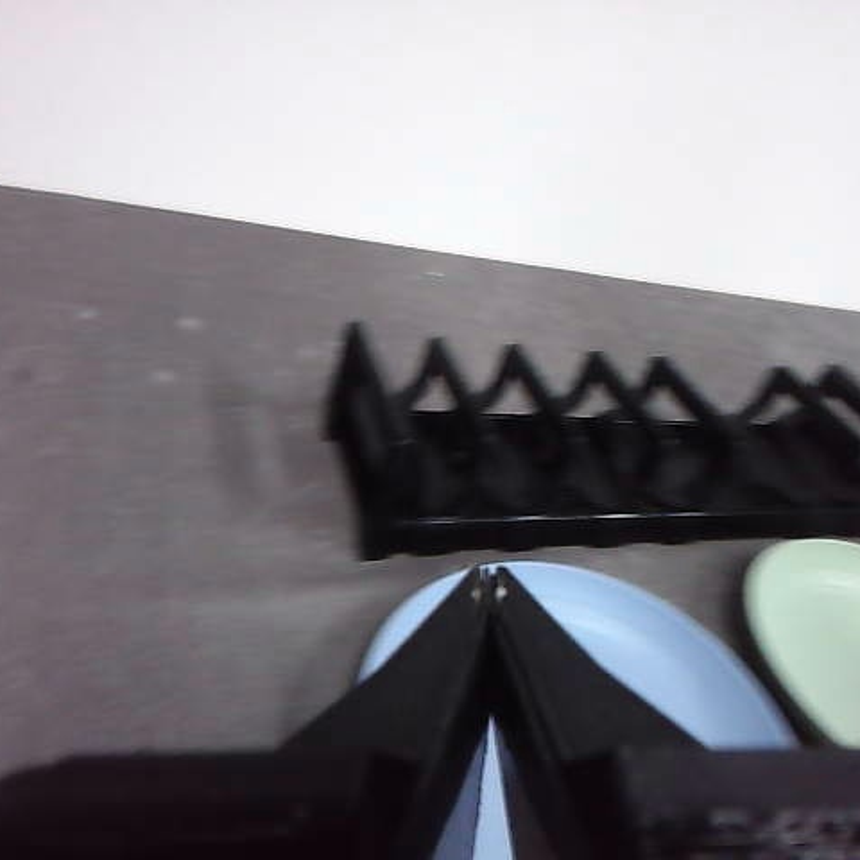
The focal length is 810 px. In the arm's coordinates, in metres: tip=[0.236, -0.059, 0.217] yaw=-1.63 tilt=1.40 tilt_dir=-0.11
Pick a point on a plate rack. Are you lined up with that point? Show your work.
Plate rack: at (619, 468)
Going straight down, the gripper lands: below the image
Offset right in the image ≈ 0.135 m
Offset up in the image ≈ 0.340 m
Image right, in the arm's axes = (cos(yaw), sin(yaw)) = (cos(-1.63), sin(-1.63)) = (-0.059, -0.998)
Image up, in the arm's axes = (-sin(yaw), cos(yaw)) = (0.998, -0.059)
Move = offset right · image right + offset up · image up = 0.135 · (-0.059, -0.998) + 0.340 · (0.998, -0.059) = (0.331, -0.155) m
Target = tip + move = (0.236, -0.059) + (0.331, -0.155) = (0.567, -0.214) m
Length of the move = √(0.331² + (-0.155)²) = 0.365 m
Lined up (within 0.02 m)? 0.365 ≥ 0.02, so no
